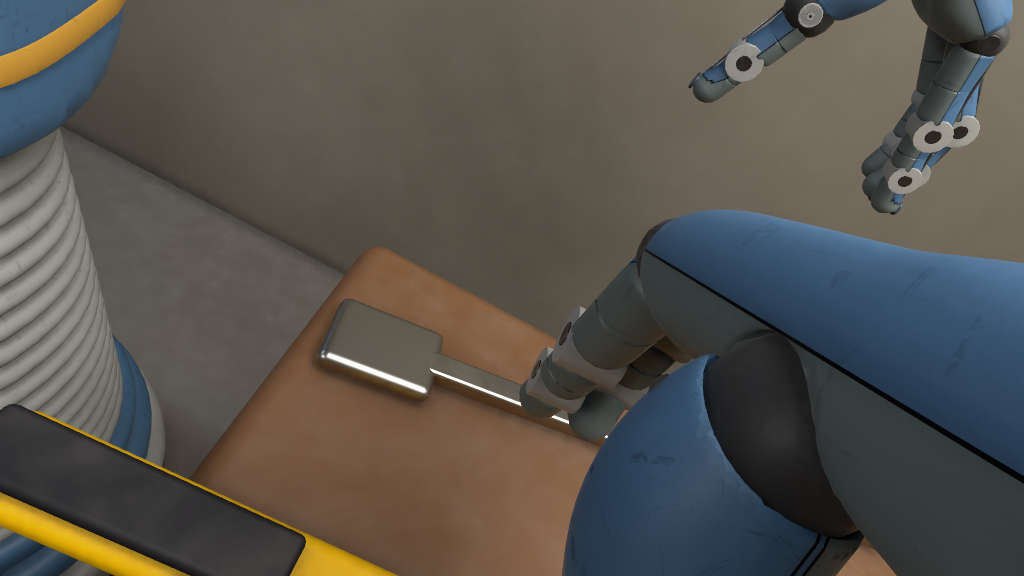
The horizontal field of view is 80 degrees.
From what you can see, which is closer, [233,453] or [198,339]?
[233,453]

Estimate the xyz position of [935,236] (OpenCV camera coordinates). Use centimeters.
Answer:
(85.3, -10.4, 122.7)

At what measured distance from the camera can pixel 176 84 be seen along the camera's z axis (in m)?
1.409

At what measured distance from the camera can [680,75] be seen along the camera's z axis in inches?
45.42

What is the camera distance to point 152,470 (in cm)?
32.1

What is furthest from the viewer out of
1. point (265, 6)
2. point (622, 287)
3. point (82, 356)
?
point (265, 6)

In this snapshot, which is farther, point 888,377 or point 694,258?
point 694,258

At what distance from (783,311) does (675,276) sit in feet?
0.159

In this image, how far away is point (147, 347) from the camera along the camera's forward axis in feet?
4.128

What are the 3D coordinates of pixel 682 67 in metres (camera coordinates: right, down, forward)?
(0.320, -0.414, 1.144)

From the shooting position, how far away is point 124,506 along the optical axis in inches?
11.98

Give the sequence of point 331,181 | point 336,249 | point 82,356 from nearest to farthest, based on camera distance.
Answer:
1. point 82,356
2. point 331,181
3. point 336,249

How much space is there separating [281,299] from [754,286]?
59.00 inches

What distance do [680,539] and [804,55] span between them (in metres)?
1.188

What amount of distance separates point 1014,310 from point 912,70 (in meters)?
1.232

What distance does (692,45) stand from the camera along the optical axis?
1118mm

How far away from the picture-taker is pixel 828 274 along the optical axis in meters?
0.111

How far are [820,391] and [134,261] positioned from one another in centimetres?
157.4

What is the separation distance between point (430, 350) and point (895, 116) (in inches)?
41.47

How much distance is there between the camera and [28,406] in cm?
66.3

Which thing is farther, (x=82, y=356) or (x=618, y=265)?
(x=618, y=265)

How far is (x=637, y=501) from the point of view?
11.5 cm

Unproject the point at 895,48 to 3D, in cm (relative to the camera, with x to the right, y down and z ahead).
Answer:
(66.1, -41.3, 105.0)
